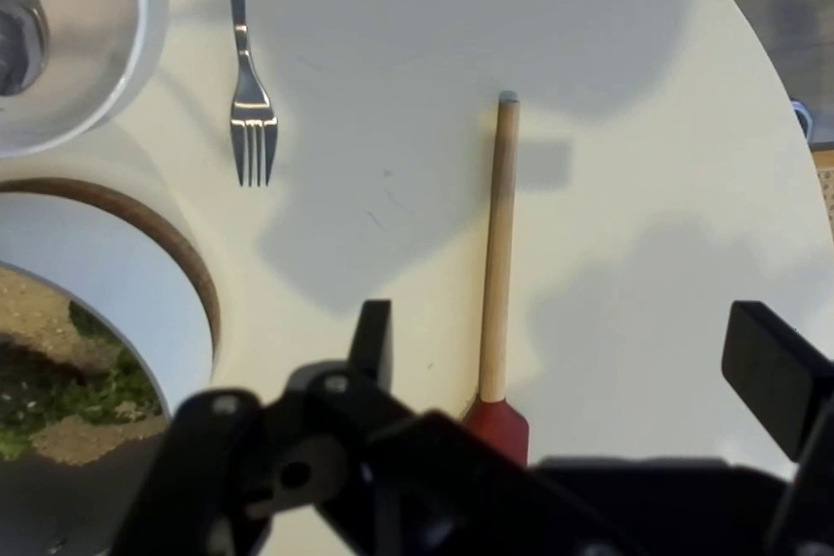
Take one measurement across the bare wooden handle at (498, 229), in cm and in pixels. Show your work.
Physical span ≈ 21.8 cm
Edges: (491, 402), (505, 98)
Span in the image = sqrt((505 - 491)^2 + (402 - 98)^2) = 304 px
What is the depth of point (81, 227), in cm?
32.6
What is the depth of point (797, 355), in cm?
12.8
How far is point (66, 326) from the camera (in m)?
0.392
